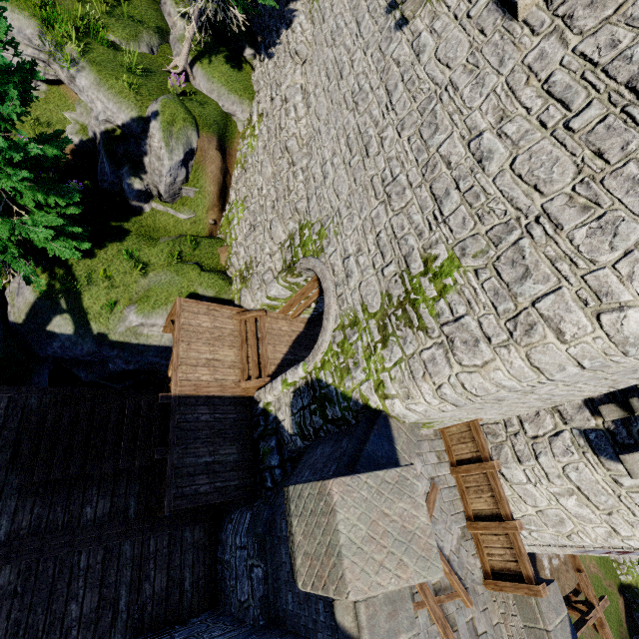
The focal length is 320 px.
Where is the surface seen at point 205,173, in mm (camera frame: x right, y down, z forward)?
(-4350, -5565, 12156)

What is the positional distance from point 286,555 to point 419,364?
4.30m

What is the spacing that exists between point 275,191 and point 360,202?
15.4 feet

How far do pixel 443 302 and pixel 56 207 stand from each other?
10.5 metres

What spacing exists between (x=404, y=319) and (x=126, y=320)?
9.83 metres

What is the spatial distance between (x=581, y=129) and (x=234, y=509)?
458 inches

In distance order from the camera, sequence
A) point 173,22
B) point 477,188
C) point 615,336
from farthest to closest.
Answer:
point 173,22 → point 477,188 → point 615,336

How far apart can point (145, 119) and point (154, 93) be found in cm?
125

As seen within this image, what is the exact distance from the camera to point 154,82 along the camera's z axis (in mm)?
11547

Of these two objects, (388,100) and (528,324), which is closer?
(528,324)

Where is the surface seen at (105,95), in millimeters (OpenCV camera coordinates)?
(-6913, -7235, 10312)

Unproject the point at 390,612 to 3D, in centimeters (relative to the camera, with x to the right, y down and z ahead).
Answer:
(102, 417, 454)

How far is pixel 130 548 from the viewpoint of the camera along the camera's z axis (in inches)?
335

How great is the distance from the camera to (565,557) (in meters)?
25.4

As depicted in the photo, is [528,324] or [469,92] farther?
[469,92]

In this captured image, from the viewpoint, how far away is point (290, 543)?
17.3ft

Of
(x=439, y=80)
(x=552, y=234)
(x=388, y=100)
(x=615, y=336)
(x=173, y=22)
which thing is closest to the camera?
(x=615, y=336)

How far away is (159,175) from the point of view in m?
11.0

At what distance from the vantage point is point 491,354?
4.73 metres

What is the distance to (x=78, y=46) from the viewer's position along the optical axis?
33.5 feet

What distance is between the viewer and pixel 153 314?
1116 cm

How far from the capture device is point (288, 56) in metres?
12.0
